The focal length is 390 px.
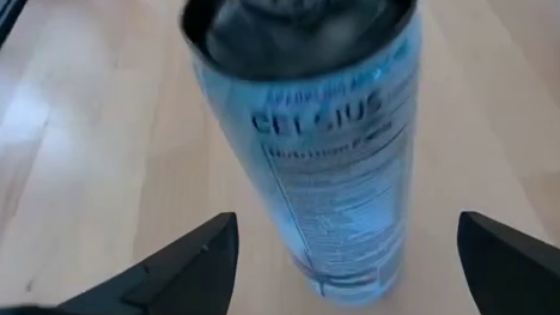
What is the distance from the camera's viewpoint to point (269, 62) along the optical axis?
90 mm

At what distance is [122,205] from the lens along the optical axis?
10.50 inches

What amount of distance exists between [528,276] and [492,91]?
213mm

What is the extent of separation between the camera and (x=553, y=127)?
22.5 centimetres

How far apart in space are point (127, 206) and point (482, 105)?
243 millimetres

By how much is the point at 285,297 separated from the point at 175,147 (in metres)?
0.138

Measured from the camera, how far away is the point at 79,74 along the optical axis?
14.45 inches

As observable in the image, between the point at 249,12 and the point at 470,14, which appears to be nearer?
the point at 249,12

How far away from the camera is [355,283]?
0.534ft

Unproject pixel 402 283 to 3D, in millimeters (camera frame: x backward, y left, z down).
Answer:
(-195, -63, 65)

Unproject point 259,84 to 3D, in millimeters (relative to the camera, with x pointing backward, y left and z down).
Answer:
(-84, 4, -16)

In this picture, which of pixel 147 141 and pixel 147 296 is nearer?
pixel 147 296

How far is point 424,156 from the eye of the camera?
0.235 meters

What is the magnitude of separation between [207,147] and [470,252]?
21.2 cm

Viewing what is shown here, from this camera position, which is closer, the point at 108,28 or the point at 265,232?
the point at 265,232

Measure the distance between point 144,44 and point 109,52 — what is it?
0.112 ft

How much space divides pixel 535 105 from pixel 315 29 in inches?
8.35

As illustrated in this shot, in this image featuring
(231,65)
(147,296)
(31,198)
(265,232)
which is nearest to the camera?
(147,296)

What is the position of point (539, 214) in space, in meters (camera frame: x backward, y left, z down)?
(-0.197, -0.139, 0.031)

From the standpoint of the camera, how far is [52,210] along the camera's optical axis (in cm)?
27.9

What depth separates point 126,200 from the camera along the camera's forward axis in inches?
10.57

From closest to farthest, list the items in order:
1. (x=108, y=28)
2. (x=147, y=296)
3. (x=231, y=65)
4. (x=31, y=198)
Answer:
(x=147, y=296), (x=231, y=65), (x=31, y=198), (x=108, y=28)

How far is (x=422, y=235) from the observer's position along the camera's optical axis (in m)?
0.206
